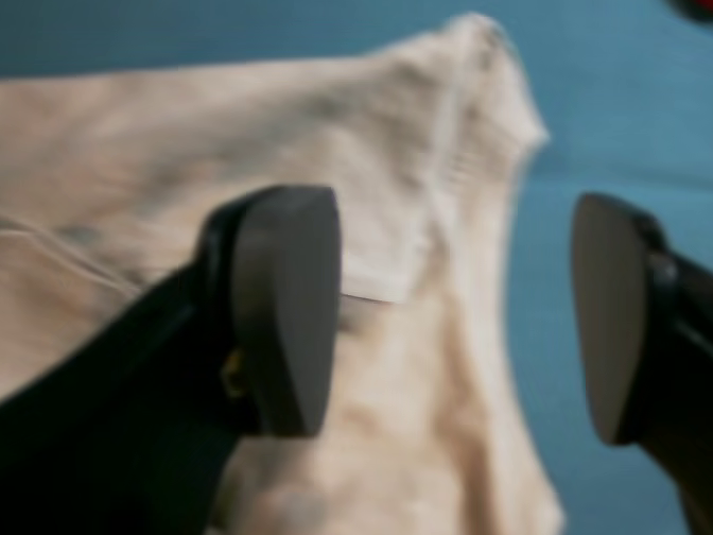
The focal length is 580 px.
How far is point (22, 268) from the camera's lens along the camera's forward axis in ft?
0.69

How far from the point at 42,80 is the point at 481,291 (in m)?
0.17

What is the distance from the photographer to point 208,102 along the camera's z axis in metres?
0.21

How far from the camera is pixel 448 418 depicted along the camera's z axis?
8.12 inches

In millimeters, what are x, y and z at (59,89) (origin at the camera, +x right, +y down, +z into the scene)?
(-103, -63, 225)

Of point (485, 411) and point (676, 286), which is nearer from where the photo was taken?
point (676, 286)

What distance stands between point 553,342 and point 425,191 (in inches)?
3.01

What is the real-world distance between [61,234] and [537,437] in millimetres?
182

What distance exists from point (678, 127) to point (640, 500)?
14.8 centimetres

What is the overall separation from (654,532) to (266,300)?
207 millimetres

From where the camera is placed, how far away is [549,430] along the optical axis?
0.703ft

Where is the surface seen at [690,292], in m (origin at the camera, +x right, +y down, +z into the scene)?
(0.044, 0.003, 0.071)

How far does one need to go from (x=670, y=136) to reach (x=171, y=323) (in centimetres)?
21.0

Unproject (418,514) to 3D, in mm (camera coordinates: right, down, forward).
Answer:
(23, 89, 209)

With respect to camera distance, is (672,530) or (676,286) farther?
(672,530)

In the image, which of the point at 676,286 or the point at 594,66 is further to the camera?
the point at 594,66

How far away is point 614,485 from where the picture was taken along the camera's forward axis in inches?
8.38

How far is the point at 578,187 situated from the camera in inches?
8.53

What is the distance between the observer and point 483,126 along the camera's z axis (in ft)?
0.70

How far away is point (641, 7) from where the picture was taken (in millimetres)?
218

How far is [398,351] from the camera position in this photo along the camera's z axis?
20.8 cm
